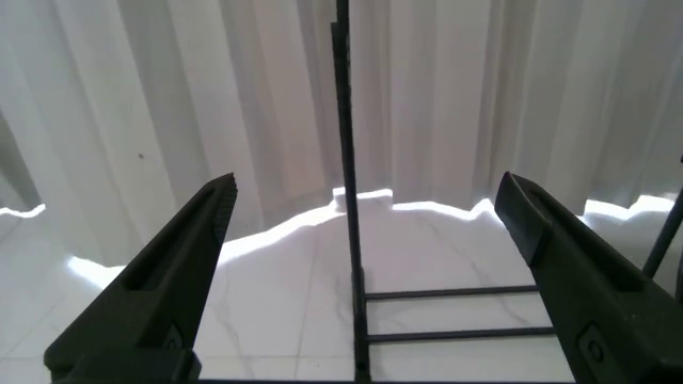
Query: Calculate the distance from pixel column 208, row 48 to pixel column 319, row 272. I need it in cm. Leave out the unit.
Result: 75.3
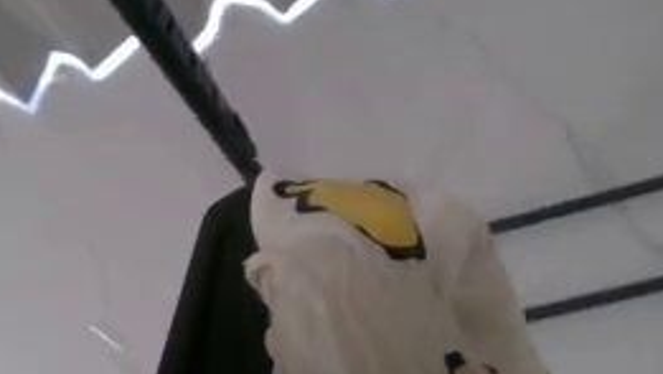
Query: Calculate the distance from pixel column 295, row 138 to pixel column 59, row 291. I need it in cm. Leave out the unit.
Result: 48.6
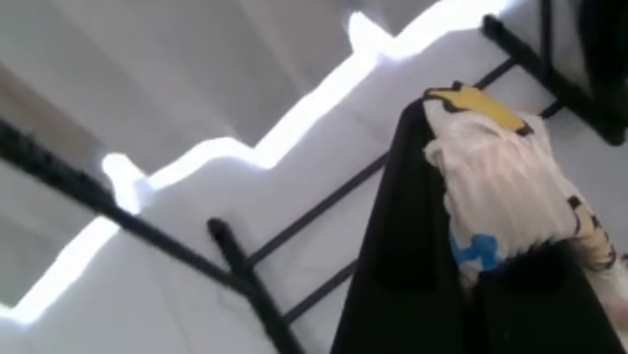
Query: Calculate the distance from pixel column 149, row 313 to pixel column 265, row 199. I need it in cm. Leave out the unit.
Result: 30.8
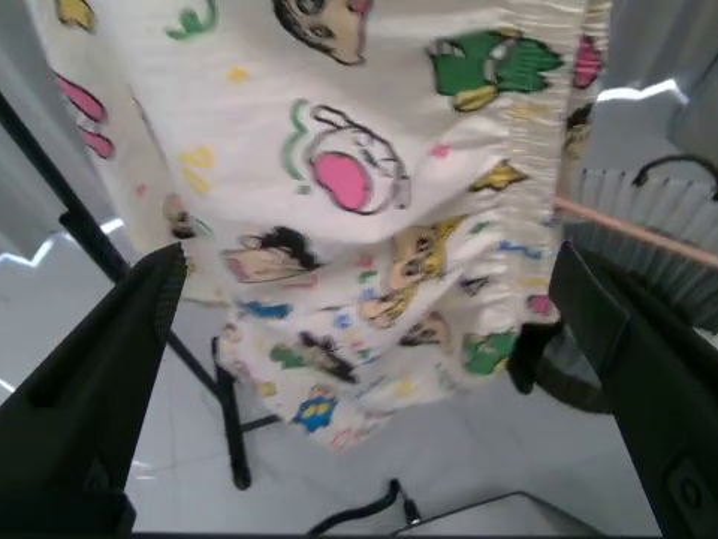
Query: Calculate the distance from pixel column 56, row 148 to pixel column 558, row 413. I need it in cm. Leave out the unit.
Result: 139.1
